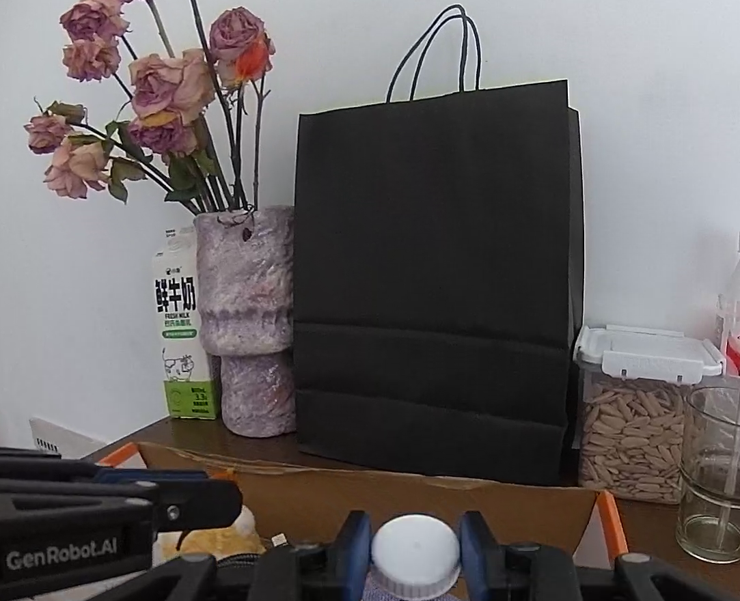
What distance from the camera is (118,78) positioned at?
725 millimetres

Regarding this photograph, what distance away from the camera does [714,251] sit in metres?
0.39

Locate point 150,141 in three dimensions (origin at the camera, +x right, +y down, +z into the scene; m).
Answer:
(-0.201, -0.154, 0.424)

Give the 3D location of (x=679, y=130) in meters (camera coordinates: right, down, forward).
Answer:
(0.276, -0.173, 0.391)

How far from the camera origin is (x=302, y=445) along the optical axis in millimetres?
493

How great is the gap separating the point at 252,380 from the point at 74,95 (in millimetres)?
733

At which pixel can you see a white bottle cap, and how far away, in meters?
(416, 556), 0.110 meters

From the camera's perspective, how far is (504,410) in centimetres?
38.7

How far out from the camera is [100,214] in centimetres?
79.2

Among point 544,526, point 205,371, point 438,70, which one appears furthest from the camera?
point 205,371

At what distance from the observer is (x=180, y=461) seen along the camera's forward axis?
0.33 metres

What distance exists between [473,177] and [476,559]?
1.080ft

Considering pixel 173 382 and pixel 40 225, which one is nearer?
pixel 173 382

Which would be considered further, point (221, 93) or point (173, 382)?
point (173, 382)

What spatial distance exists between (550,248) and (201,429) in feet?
1.42

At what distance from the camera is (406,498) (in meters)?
0.28

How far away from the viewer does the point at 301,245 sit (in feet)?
1.54

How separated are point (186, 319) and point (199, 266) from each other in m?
0.09
